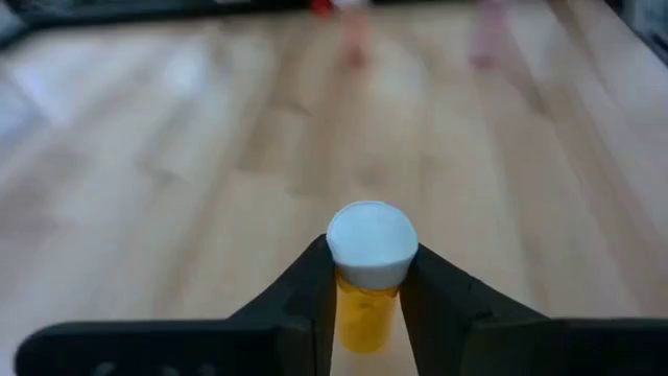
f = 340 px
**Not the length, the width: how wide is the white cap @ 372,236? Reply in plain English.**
The white cap @ 372,236 has a width of 2.4 centimeters.

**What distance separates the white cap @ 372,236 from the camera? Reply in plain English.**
The depth at the white cap @ 372,236 is 9.1 centimeters.

